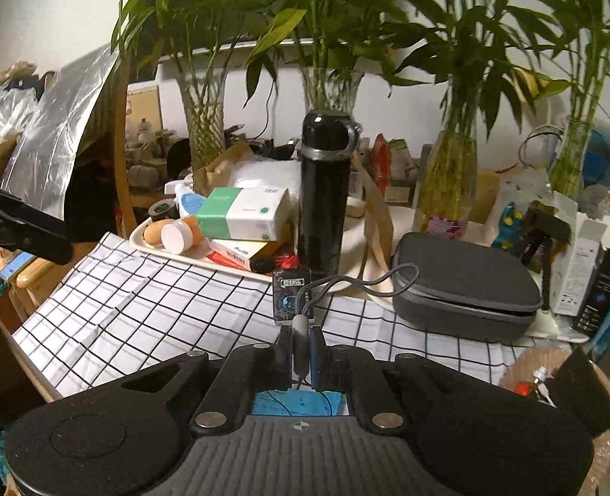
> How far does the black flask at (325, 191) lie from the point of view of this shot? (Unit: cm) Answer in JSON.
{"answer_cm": 36.9}
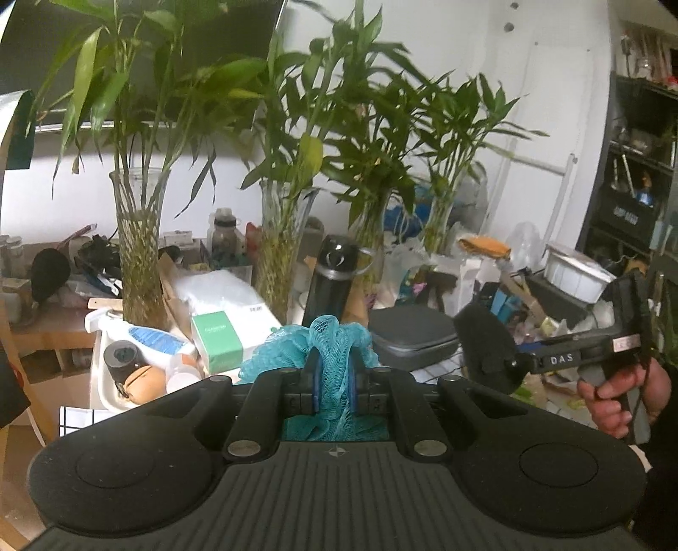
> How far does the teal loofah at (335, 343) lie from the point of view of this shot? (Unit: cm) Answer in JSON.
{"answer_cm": 12.8}
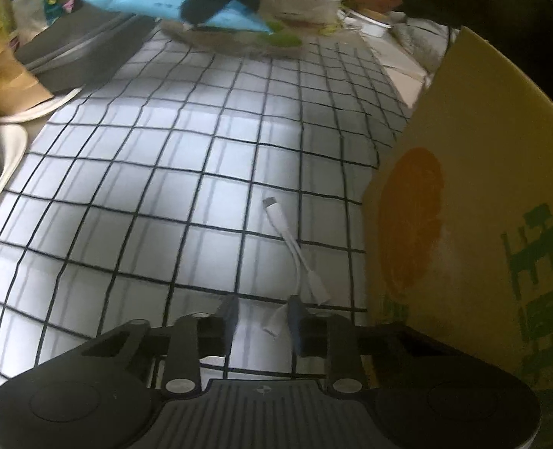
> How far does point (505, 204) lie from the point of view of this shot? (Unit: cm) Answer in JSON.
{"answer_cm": 7.9}
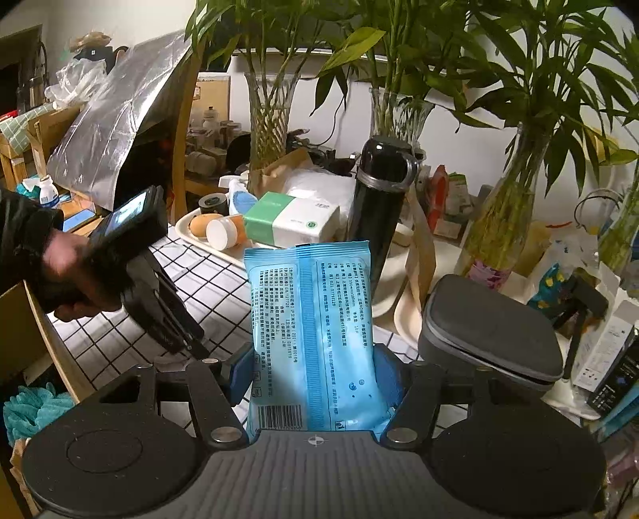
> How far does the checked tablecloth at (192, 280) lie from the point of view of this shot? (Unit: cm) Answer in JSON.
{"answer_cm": 45.0}
